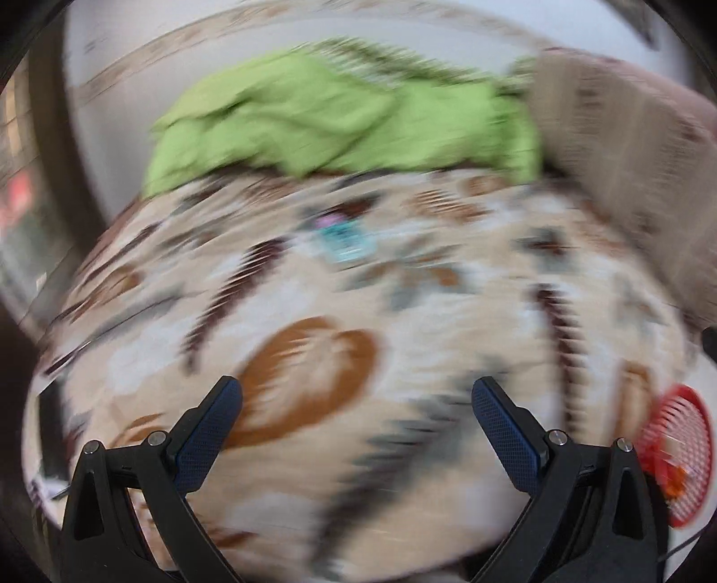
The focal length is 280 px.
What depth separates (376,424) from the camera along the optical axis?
198 millimetres

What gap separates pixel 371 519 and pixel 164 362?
24.7 cm

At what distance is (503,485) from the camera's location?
0.156 meters

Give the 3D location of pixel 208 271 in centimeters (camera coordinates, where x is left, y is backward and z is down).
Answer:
(20.4, -33.7, -3.7)

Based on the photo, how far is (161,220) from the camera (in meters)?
0.469

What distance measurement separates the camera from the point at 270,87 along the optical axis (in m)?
0.447

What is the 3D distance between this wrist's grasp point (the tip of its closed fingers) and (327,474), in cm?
10.3

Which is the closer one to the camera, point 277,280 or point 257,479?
point 257,479

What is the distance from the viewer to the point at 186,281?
325 millimetres

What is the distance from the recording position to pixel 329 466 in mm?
174

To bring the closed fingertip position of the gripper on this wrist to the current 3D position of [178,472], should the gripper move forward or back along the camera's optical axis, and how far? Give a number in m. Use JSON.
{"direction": "back", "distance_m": 0.077}

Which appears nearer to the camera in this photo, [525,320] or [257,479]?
[257,479]

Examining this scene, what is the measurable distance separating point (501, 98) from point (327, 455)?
36.98 inches

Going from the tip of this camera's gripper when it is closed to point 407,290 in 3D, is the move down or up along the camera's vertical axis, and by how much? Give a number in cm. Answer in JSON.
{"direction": "up", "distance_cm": 4.4}

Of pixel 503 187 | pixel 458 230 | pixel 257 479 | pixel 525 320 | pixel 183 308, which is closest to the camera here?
pixel 257 479

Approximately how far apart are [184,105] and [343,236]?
65.4 cm

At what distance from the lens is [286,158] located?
19.96 inches

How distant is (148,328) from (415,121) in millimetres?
684

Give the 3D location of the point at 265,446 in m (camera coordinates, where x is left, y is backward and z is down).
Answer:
(0.071, -0.183, 0.114)

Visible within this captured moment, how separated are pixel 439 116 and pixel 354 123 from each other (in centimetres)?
22.3

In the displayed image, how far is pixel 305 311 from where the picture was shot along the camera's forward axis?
290 mm

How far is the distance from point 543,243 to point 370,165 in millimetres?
415

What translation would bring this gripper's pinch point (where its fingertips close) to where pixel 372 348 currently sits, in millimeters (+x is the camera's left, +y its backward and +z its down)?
(-14, -123, 11)

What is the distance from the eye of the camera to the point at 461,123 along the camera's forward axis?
54.3 cm

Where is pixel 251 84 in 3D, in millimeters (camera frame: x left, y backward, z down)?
(234, -435, -472)

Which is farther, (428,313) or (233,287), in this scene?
(233,287)

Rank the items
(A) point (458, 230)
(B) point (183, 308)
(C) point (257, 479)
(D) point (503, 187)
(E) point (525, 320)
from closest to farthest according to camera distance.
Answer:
1. (C) point (257, 479)
2. (E) point (525, 320)
3. (B) point (183, 308)
4. (A) point (458, 230)
5. (D) point (503, 187)
